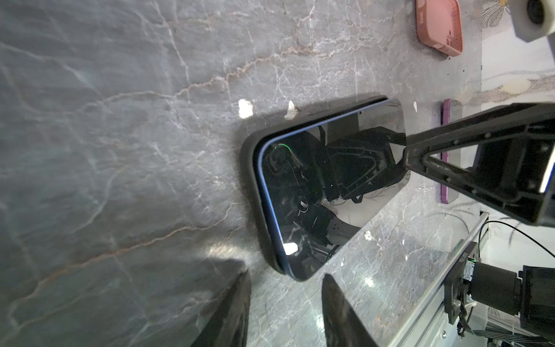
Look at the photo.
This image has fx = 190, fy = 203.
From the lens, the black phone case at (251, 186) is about 3.9 inches away.
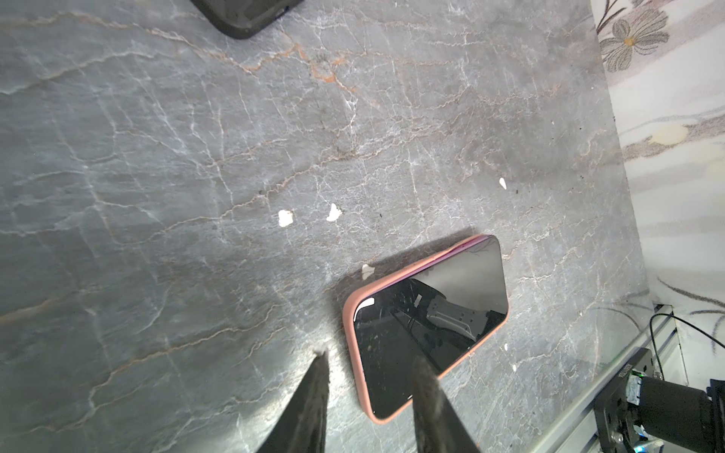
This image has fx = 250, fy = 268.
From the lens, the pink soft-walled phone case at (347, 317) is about 5.5 inches away.
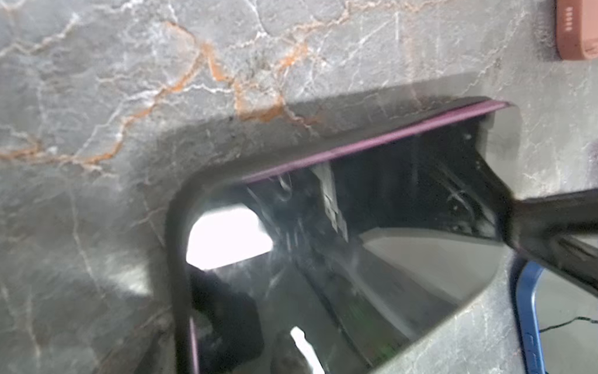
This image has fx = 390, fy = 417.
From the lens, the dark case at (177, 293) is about 3.6 inches away.
